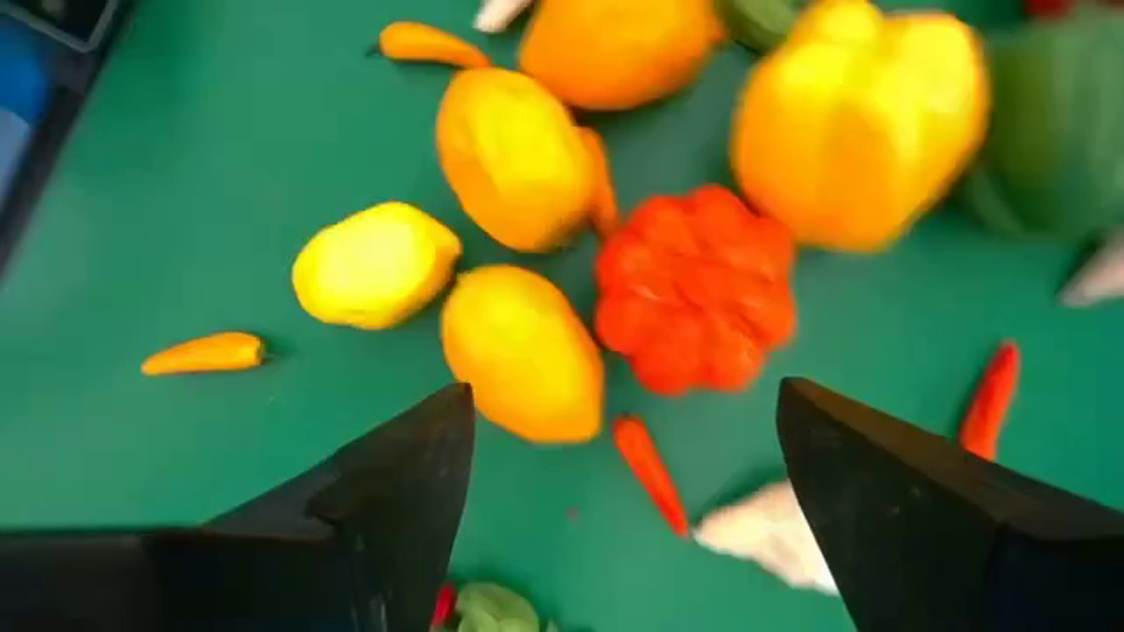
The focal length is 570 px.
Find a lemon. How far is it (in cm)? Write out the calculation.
Position in the image: (522, 348)
Opposite edges: (523, 267), (523, 438)
Apparent size = 438 - 267 = 171 px
Actual size ≈ 6.8 cm
Depth = focal length * actual size / apparent size = 570 * 6.8 / 171 = 22.7 cm
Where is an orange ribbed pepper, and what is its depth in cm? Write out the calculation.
Position in the image: (698, 285)
Opposite edges: (690, 192), (696, 387)
Apparent size = sqrt((696 - 690)^2 + (387 - 192)^2) = 195 px
Actual size ≈ 7.5 cm
Depth = focal length * actual size / apparent size = 570 * 7.5 / 195 = 21.9 cm
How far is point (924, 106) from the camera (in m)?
0.180
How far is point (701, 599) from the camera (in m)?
0.268
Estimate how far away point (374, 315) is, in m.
0.234
